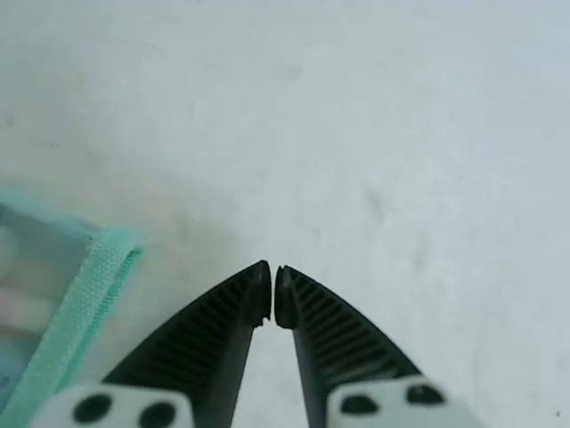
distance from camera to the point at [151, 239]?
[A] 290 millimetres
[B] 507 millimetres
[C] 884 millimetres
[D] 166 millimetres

[D]

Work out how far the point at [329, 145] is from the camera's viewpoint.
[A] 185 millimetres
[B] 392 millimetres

[A]

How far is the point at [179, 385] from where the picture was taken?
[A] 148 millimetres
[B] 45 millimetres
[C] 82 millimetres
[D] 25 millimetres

[C]

